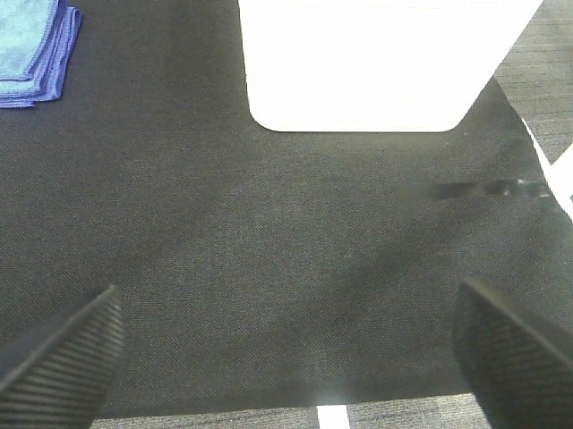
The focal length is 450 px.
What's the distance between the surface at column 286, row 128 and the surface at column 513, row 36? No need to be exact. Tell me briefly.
I'd say 8 inches.
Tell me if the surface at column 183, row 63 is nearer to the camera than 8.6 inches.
no
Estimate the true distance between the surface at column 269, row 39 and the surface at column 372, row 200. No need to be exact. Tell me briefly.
Estimated: 7 inches.
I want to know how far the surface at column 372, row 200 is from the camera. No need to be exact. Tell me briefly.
Depth: 16 inches.
